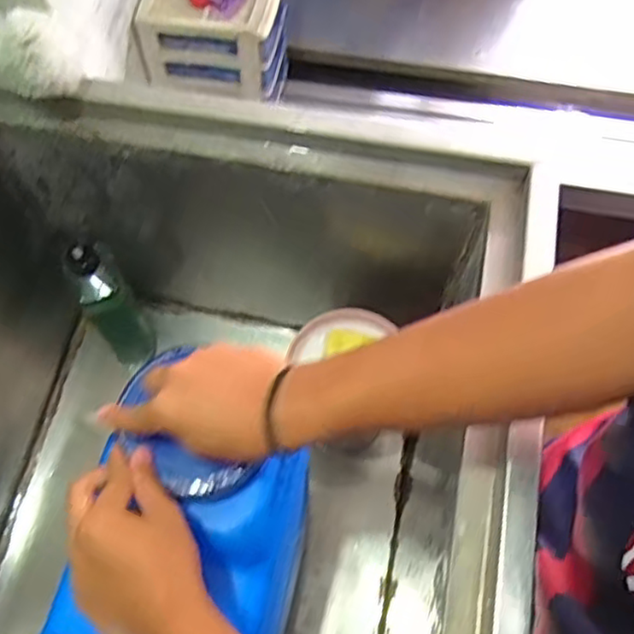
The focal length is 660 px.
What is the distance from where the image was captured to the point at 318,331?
777 millimetres

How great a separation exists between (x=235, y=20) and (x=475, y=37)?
1.572 feet

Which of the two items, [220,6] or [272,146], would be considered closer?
[272,146]

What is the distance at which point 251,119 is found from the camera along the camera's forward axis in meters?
0.627

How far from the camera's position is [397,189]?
0.631m

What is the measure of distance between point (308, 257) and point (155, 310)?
0.890 feet

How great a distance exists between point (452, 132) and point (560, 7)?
0.317 m

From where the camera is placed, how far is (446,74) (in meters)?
0.956

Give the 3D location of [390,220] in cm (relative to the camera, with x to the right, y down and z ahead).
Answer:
(7.5, -9.9, 69.0)

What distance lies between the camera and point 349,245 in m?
0.772

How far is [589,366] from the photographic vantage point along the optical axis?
36.7cm

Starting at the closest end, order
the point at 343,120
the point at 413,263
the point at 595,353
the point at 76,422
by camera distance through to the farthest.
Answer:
1. the point at 595,353
2. the point at 343,120
3. the point at 413,263
4. the point at 76,422

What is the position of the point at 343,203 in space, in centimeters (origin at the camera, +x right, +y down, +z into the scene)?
(2.7, -11.5, 67.9)

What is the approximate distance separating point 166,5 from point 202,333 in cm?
43.0

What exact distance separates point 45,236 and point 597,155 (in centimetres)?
70.9

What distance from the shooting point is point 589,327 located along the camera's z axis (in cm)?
36.5

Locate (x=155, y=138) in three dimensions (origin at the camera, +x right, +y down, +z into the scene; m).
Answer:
(-0.156, -0.173, 0.641)

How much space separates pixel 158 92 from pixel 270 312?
0.394m

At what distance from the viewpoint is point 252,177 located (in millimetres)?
656

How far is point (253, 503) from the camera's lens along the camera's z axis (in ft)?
1.673

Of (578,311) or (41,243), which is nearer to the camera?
(578,311)

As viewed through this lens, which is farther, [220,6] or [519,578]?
[220,6]

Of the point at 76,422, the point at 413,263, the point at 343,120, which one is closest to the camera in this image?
the point at 343,120
